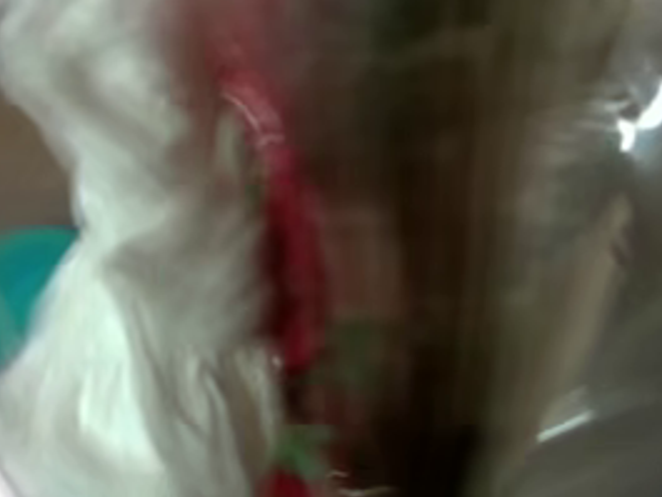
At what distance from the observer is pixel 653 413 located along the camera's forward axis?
0.795ft

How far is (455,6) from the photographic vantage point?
145mm

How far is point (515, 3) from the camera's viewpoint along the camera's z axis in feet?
0.497

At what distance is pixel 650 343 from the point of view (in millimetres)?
239

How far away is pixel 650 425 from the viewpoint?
24.3cm

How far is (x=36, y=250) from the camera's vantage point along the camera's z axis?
28.8 centimetres

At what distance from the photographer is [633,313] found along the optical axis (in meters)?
0.240
